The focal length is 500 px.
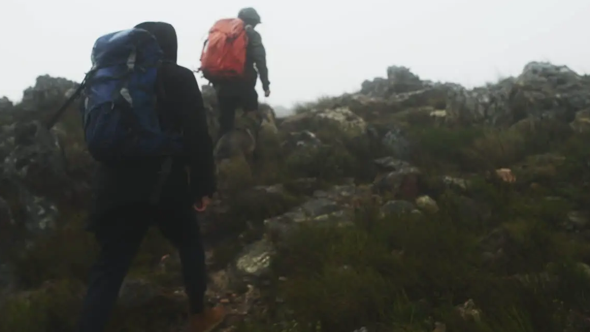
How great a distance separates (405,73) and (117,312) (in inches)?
366

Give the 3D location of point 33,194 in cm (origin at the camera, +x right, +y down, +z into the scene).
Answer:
(-246, 27, 464)

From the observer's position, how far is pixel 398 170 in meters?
5.28

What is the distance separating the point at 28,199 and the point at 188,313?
221cm

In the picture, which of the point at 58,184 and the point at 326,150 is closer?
the point at 58,184

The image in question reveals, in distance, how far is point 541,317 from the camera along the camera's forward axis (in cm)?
231

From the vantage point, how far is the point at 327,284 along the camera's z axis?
3038 mm

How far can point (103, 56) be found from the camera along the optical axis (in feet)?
9.35

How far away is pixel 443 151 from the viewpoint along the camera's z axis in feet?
19.4

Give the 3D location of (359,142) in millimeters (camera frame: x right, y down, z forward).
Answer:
(830, -300, 6420)

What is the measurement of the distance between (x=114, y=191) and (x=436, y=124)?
553 centimetres

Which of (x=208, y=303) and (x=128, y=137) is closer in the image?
(x=128, y=137)

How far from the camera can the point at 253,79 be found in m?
5.99

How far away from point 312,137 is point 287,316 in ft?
12.1

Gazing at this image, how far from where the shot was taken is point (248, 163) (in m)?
5.94

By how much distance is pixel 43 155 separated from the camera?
4.89 meters

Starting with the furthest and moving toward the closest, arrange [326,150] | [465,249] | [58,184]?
[326,150], [58,184], [465,249]

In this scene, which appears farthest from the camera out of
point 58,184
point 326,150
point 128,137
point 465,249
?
point 326,150

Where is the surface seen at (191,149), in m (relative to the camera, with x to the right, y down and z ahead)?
(-0.62, -0.10, 2.96)

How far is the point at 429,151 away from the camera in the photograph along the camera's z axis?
19.5 ft

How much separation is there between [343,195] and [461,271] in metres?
2.20

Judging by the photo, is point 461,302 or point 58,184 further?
point 58,184

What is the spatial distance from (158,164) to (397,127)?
447 centimetres
